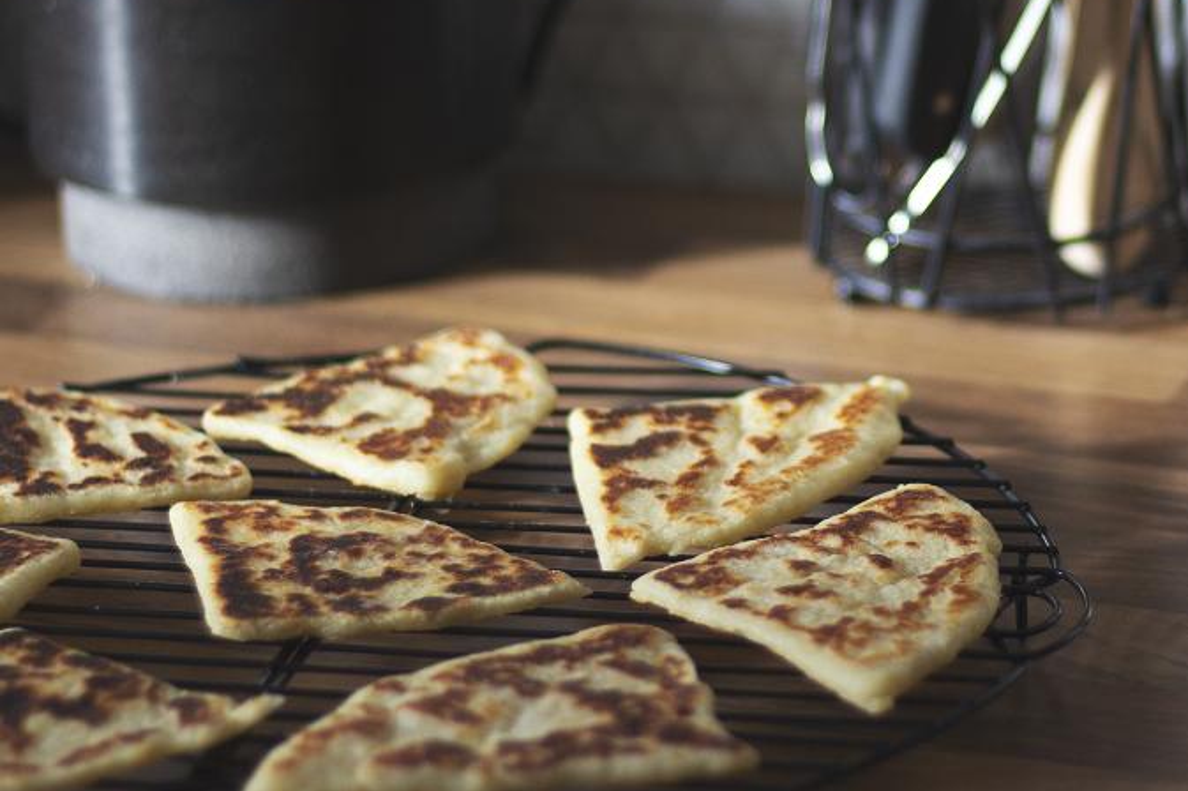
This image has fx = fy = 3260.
Prompt: Compare the depth of the triangular potato scone seen at column 511, row 728 and the dark grey mortar and pestle seen at column 281, row 64; which is closer to the camera?
Response: The triangular potato scone.

Prompt: At what distance from the camera does the spot at column 943, row 414 appear? (Unit: centimetres)
Response: Around 82.9 cm.

Prompt: In three-dimensional space, how far apart are the spot at column 1030, row 444 and the black wire utensil holder seen at column 1012, row 11? (Unit: centimetres)
Response: Around 15.8 cm.

Prompt: the depth at the black wire utensil holder seen at column 1012, row 11? (Unit: centimetres)
Response: Around 92.0 cm.

Prompt: Could you estimate how far the spot at column 6, row 717 is from the camera? (Unit: centimetres)
Response: Around 65.3 cm.

